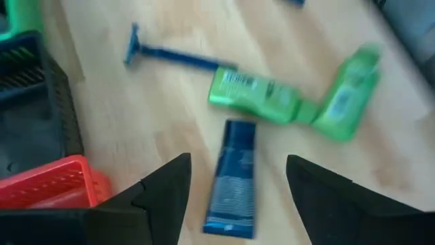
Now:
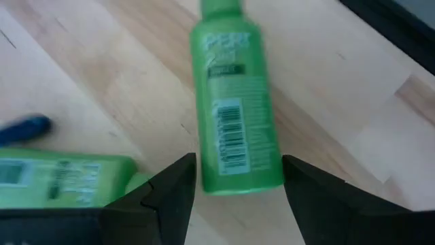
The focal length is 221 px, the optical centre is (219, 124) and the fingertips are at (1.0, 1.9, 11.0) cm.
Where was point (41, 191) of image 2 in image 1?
[264, 91]
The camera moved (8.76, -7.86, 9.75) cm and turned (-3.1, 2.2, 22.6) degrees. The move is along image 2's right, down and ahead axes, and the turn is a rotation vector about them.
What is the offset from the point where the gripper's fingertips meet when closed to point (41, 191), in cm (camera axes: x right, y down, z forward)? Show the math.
Same point in image 1: (264, 91)
Lens distortion: small
Without the rotation = (264, 91) rotated by (3.1, -2.2, -22.6) degrees = (237, 66)
Shift in x = 237 - 41 = 196 px
Pixels from centre = 237 - 219 = 18 px
Depth = (focal length × move right - pixels from centre × move ahead) / shift = (221 × 8.76 - 18 × 9.75) / 196 = (1935.96 - 175.5) / 196 = 1760.46 / 196 = 9.0 cm
Right of the camera = (x - centre x) × depth / focal length = (41 - 219) × 9.0 / 221 = -7.2 cm
Down from the camera = (y - centre y) × depth / focal length = (191 - 124) × 9.0 / 221 = 2.7 cm
From the fingertips = (right, down, depth) - fingertips = (-7.2, 2.7, 9.0) - (1.0, 1.9, 11.0) = (-8.2, 0.8, -2.0) cm
If I closed now, would that point be between the fingertips? no
